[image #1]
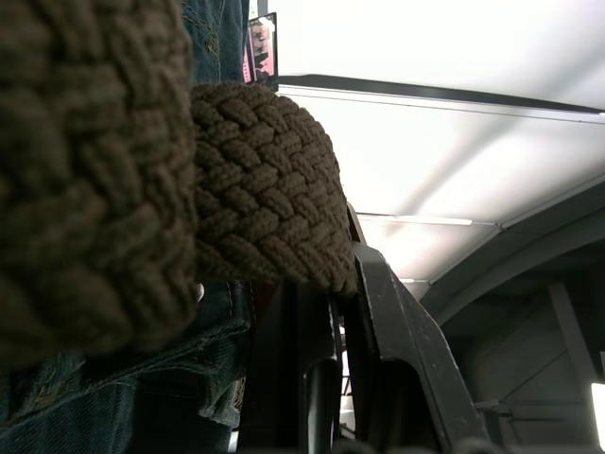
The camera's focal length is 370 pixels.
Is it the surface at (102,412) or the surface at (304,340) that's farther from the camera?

surface at (102,412)

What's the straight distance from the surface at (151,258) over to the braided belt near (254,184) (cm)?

2.0

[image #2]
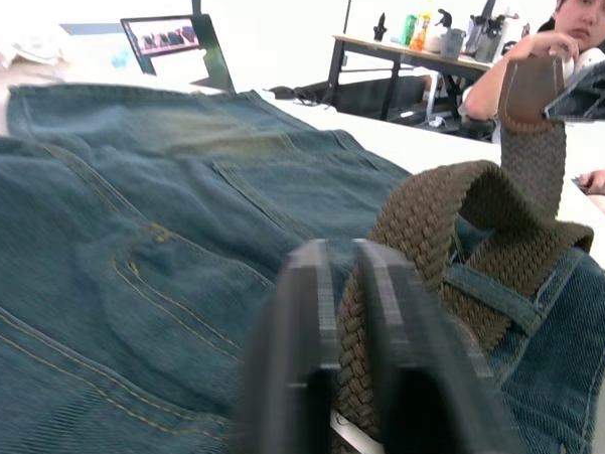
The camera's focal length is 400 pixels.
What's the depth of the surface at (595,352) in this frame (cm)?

16.6

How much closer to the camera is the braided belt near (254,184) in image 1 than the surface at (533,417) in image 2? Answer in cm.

8.4

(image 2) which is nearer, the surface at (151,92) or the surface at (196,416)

surface at (196,416)

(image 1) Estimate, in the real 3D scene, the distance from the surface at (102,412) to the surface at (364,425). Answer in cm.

11.0

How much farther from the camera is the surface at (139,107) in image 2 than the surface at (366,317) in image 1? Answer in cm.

36.2

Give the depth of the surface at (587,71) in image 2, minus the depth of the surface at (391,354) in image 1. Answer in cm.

13.7

